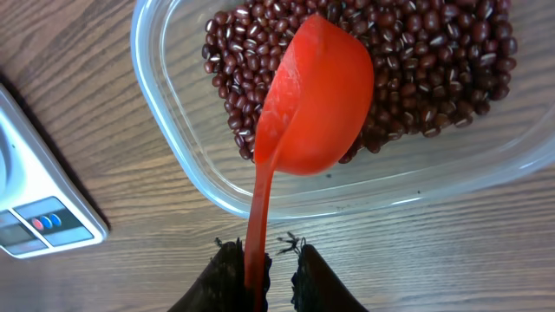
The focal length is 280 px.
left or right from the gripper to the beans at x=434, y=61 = Right
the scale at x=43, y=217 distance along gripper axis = 0.145 m
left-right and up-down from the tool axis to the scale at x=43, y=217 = Left: 0.224 m, then down: 0.095 m
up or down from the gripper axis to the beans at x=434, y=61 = Up
